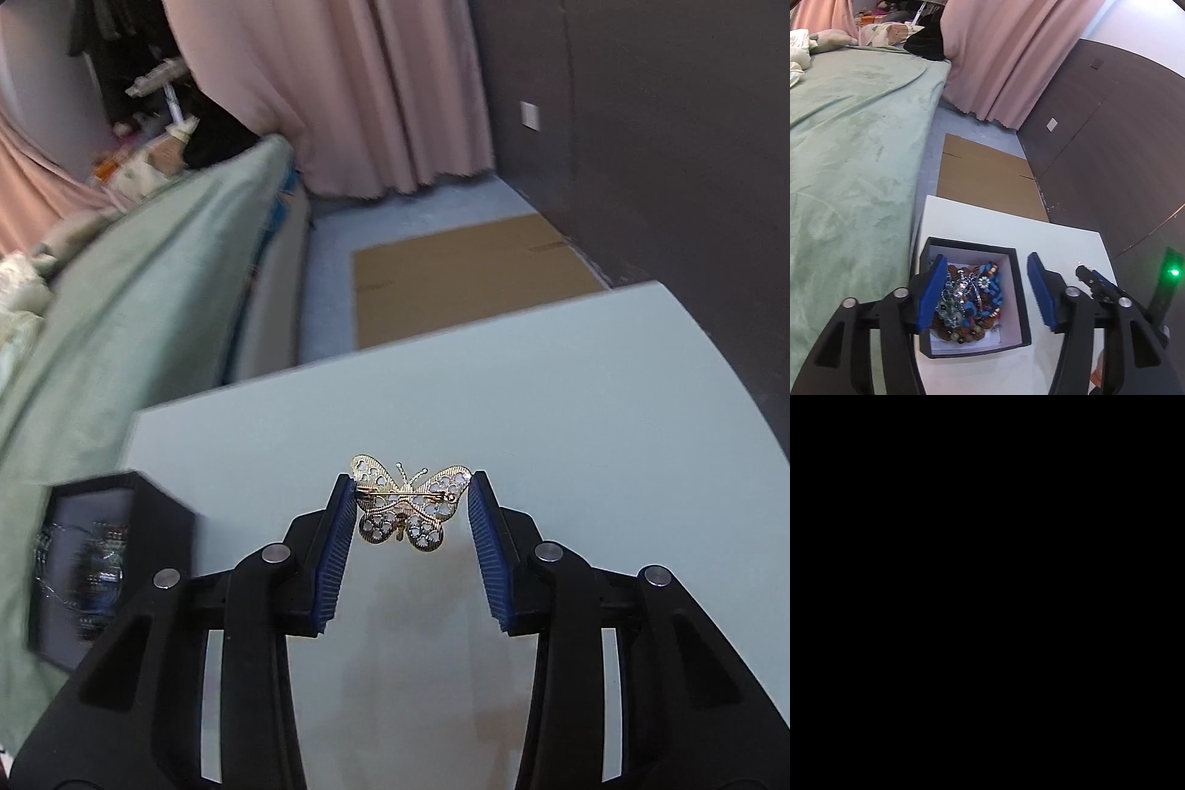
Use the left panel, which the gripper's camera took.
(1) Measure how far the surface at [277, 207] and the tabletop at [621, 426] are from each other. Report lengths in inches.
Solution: 39.4 in.
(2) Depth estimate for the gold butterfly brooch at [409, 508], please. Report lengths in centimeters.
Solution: 12.0 cm.
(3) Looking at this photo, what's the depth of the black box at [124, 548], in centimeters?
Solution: 13.1 cm.
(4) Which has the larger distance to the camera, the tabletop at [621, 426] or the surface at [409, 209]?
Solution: The surface at [409, 209].
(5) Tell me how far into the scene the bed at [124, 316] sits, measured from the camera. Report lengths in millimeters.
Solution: 422 mm.
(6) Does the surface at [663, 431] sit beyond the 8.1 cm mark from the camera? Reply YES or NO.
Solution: YES.
